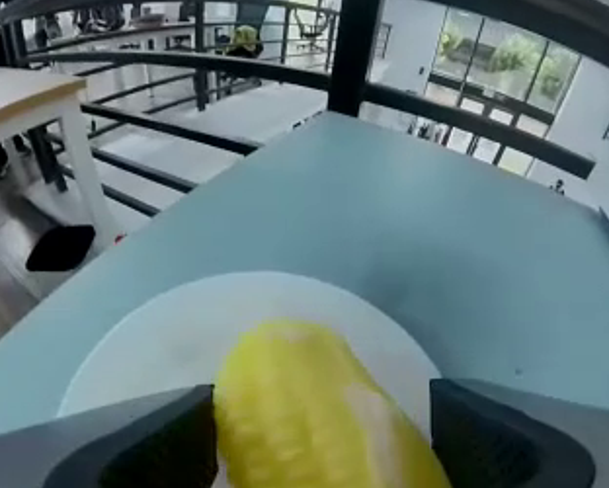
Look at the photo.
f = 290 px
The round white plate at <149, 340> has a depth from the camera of 125 millimetres.
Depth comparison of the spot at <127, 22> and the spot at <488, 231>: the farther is the spot at <127, 22>.
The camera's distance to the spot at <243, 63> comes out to 512 millimetres.
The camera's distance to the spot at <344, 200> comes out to 235 millimetres.
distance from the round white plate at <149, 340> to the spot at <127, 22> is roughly 2647 millimetres
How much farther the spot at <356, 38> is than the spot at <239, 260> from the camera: 225 millimetres.
